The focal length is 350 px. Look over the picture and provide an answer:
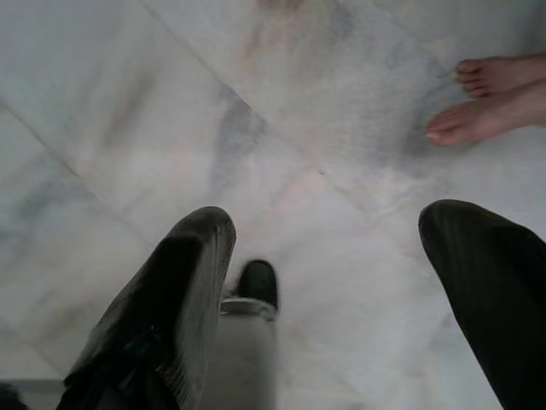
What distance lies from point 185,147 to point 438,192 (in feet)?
1.594

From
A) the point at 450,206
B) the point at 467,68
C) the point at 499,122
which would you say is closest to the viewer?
the point at 450,206

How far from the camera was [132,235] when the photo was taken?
0.646 meters

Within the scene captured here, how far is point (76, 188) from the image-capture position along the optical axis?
648 mm

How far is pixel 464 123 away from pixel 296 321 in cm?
44.3

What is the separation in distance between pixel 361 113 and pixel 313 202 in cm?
19.0

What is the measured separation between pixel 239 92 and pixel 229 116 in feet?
0.162

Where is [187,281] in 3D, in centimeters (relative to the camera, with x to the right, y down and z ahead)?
(-1.6, 1.5, 6.3)

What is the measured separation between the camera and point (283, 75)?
65.6cm

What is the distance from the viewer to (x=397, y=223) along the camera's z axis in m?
0.647

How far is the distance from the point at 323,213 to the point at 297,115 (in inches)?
7.49

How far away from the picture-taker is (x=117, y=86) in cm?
65.6

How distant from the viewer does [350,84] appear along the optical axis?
0.653 meters

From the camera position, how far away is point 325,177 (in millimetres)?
648

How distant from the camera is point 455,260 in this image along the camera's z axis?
83mm

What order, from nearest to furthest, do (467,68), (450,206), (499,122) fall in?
(450,206), (499,122), (467,68)

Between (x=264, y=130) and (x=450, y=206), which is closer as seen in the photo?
(x=450, y=206)

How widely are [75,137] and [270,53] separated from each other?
1.330ft

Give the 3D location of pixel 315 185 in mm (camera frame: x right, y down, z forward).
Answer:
(78, -30, 648)

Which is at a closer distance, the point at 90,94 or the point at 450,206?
the point at 450,206

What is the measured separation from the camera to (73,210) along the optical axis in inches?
25.45

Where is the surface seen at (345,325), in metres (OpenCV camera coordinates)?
(0.134, 0.231, 0.644)
